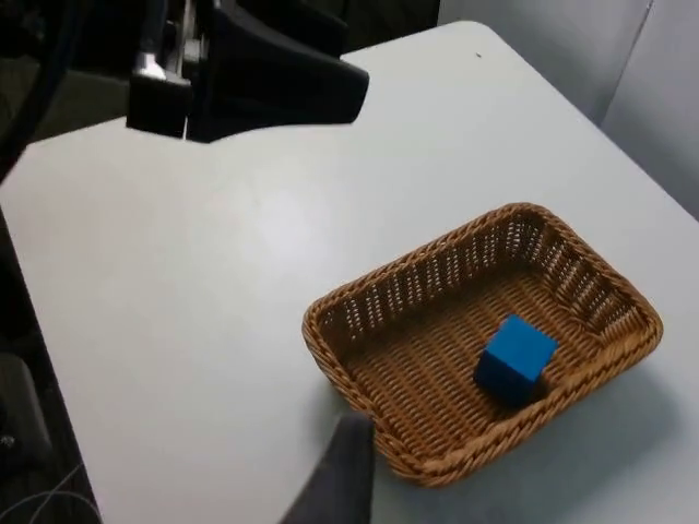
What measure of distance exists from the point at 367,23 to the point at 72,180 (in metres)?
1.64

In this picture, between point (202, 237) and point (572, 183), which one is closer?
point (202, 237)

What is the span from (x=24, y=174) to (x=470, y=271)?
51.0 cm

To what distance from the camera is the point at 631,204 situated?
2.612 feet

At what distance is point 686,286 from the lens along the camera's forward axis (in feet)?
2.39

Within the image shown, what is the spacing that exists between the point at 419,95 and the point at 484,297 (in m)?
0.34

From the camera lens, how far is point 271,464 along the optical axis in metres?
0.58

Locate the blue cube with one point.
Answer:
(516, 356)

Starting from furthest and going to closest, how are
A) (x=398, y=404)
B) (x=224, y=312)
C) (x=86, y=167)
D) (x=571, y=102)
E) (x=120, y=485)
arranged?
(x=571, y=102), (x=86, y=167), (x=224, y=312), (x=398, y=404), (x=120, y=485)

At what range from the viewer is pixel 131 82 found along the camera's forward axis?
22.8 centimetres

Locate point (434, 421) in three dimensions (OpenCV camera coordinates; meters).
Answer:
(0.077, 0.127, 0.601)

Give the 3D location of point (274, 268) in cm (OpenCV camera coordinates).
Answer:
(-7.8, -1.4, 70.4)

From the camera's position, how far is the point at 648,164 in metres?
0.88

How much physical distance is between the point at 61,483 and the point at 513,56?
46.22 inches

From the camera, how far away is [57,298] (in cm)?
66.4

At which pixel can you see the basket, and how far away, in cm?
(360, 326), 64.2 cm

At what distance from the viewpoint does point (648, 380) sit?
654mm

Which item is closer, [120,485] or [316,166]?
[120,485]

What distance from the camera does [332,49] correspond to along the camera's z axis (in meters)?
0.33
